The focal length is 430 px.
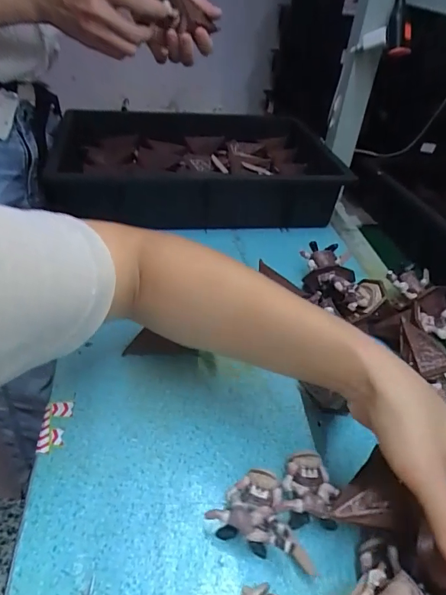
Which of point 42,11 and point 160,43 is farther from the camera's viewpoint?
point 160,43

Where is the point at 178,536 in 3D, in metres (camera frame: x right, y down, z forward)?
(-0.033, 0.178, 0.322)

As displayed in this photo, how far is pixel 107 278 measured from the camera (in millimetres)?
295

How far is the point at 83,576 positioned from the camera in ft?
0.973

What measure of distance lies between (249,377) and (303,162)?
48.2cm

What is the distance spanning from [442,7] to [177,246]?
55.6 centimetres

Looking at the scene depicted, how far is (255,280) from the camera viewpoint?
0.328 meters

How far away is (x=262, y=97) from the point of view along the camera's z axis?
2700mm

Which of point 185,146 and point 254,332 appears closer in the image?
point 254,332

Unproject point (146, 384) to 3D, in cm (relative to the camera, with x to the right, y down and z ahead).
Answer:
(-7.6, 8.7, 42.7)

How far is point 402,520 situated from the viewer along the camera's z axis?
28.2cm

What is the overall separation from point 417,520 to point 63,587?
23.9 cm

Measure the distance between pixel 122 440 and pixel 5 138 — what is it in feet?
1.575

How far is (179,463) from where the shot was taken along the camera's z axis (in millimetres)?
366

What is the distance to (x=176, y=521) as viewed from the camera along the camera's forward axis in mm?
330

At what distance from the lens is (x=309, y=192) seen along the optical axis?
638 mm

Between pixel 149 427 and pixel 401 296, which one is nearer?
pixel 149 427

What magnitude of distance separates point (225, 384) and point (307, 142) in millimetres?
559

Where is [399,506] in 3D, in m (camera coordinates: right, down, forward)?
(0.117, 0.139, 0.286)

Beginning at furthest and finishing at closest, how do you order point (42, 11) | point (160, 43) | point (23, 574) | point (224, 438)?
point (160, 43)
point (42, 11)
point (224, 438)
point (23, 574)

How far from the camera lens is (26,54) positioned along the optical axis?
55.3cm

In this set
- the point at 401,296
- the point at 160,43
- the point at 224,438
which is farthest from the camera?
the point at 401,296
